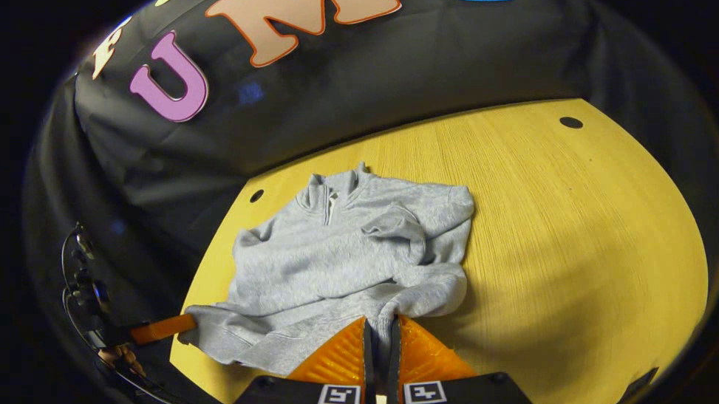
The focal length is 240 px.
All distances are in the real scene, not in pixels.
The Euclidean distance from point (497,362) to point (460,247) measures 169 millimeters.
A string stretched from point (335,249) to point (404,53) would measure 441 millimeters.
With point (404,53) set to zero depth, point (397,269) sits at -128 millimeters.
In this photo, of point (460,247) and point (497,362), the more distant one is point (460,247).
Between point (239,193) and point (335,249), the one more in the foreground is point (335,249).
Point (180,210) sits 671 millimeters from the camera.
